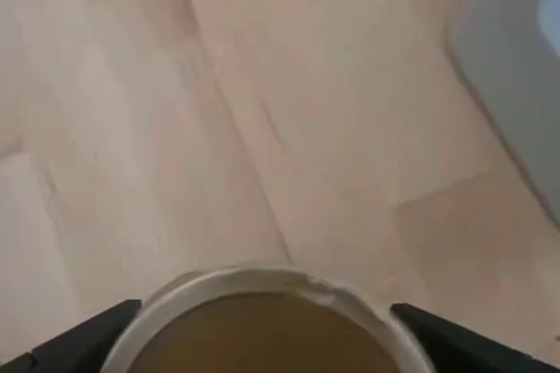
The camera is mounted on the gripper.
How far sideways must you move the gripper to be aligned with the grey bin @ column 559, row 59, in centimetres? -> right 12.8cm
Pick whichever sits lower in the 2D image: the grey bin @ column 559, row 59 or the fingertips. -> the fingertips
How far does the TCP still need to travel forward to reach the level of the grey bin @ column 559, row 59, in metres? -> 0.103m
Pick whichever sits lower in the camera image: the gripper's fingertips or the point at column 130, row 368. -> the point at column 130, row 368
